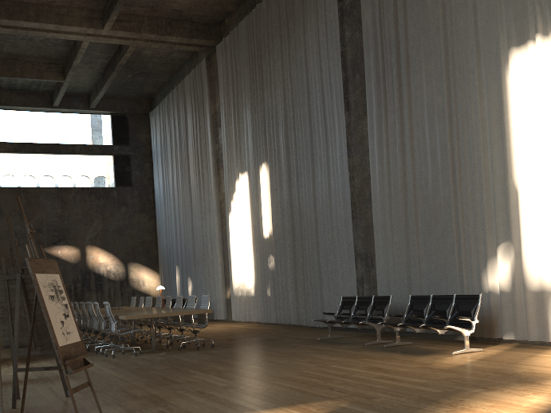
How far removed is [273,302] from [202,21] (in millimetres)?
9294

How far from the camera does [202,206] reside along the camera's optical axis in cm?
2431

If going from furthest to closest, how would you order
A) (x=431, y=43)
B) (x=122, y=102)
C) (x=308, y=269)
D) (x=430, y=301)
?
(x=122, y=102)
(x=308, y=269)
(x=431, y=43)
(x=430, y=301)

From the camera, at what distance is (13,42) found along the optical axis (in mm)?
23466

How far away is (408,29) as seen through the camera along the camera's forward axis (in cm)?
1300

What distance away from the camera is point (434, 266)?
12.2m

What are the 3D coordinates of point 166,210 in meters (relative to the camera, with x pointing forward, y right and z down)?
(28.59, -4.38, 0.20)

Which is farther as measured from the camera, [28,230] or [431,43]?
[431,43]

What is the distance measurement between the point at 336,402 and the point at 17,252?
13.0 ft

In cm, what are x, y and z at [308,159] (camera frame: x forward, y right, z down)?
(1679, 79, -110)

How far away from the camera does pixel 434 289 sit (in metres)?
12.2

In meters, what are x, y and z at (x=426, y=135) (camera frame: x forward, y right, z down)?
(12.46, 2.68, -1.25)

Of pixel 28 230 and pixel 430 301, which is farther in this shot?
pixel 430 301

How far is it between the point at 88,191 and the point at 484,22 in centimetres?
2188

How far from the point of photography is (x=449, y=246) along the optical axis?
1184cm

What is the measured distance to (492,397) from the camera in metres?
6.27

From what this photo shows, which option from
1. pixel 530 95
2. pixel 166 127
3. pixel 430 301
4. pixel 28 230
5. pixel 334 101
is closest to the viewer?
pixel 28 230

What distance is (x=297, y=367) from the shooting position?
9546 millimetres

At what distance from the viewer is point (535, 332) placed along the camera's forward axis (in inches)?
392

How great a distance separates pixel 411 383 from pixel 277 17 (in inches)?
503

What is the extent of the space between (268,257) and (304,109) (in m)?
4.29

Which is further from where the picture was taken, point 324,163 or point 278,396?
point 324,163

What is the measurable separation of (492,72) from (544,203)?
7.55 feet
